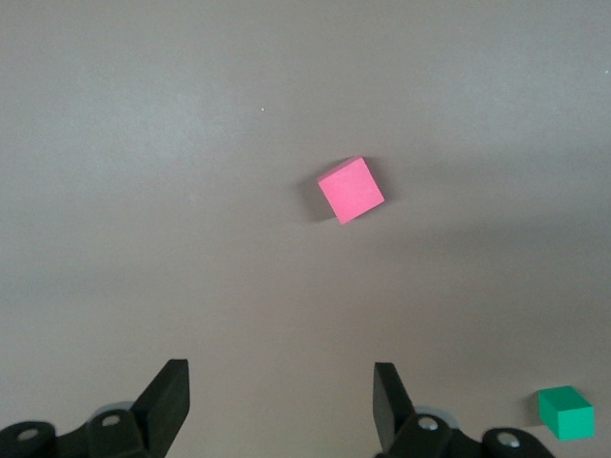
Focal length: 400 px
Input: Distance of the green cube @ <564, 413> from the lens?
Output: 0.546 m
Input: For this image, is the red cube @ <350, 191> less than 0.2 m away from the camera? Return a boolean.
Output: false
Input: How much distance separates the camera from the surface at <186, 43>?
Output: 0.496 m
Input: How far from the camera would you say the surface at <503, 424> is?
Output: 0.605 m
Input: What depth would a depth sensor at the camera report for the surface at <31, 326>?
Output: 0.575 m
